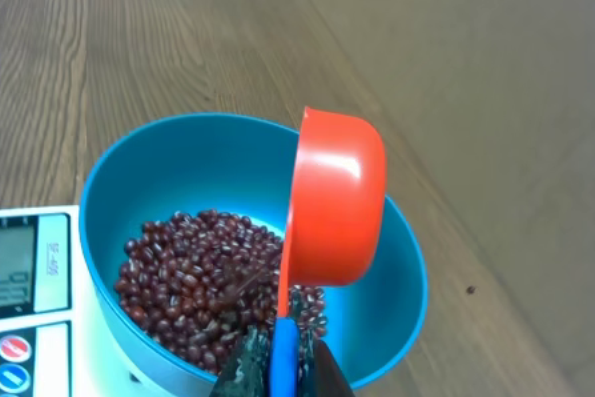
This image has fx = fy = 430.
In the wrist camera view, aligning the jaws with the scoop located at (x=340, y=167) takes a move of 13 mm to the right and 26 mm up.
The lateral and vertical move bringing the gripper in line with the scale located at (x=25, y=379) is 125 mm to the left and 85 mm down.
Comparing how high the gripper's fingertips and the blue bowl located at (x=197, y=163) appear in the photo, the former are lower.
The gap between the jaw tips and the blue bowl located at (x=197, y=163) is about 190 mm.
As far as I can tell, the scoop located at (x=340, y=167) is 132 mm from the camera.
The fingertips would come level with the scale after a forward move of 74 mm.
